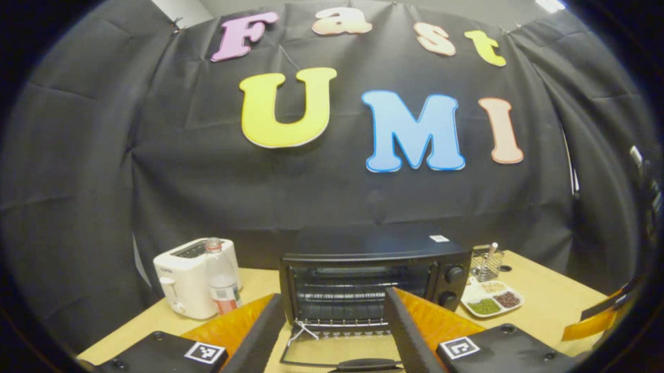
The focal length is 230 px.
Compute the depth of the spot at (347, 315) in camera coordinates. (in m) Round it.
Its depth is about 0.40 m.
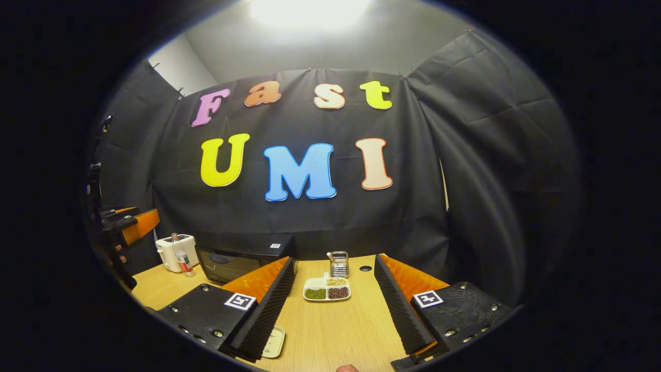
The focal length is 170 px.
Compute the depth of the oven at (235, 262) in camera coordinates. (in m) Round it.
Its depth is about 0.42 m.
